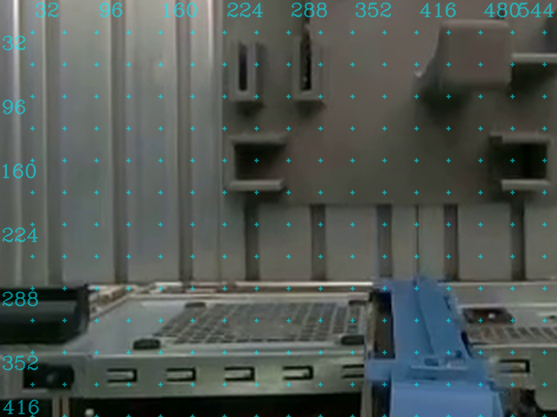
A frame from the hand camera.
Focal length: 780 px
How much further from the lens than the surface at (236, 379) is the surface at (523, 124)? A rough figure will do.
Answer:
About 14 cm
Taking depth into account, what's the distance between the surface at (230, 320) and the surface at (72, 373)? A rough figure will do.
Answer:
About 8 cm
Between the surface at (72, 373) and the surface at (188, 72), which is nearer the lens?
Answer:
The surface at (72, 373)
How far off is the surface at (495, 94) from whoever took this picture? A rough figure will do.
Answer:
About 44 cm
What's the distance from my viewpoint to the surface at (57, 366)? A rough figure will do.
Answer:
About 31 cm
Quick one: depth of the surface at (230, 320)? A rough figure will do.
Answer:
About 36 cm
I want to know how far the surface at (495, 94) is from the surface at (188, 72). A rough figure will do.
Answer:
About 18 cm
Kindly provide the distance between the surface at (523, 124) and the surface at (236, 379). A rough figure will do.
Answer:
About 24 cm
